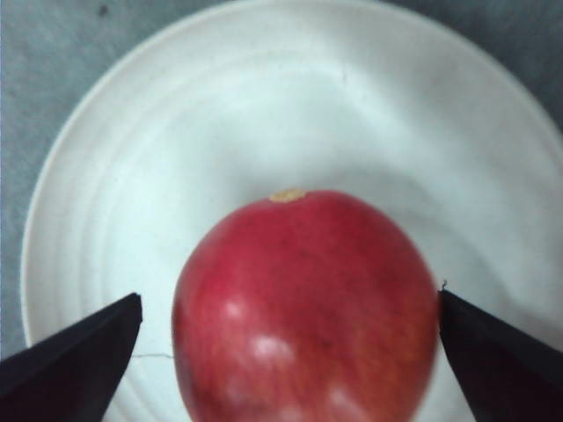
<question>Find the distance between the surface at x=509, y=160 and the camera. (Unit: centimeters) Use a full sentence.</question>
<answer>Measured from the camera, the surface at x=509, y=160 is 14.2 centimetres away.</answer>
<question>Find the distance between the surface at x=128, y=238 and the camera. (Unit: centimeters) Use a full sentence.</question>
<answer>Measured from the camera, the surface at x=128, y=238 is 16.6 centimetres away.</answer>
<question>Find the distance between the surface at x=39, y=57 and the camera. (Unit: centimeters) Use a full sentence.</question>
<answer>Measured from the camera, the surface at x=39, y=57 is 17.6 centimetres away.</answer>
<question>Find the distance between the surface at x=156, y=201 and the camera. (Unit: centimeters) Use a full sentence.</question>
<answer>Measured from the camera, the surface at x=156, y=201 is 16.5 centimetres away.</answer>
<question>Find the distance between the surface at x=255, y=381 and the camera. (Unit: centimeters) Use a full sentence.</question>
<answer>Measured from the camera, the surface at x=255, y=381 is 8.7 centimetres away.</answer>
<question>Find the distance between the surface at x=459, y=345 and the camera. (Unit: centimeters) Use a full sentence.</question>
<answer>Measured from the camera, the surface at x=459, y=345 is 9.9 centimetres away.</answer>
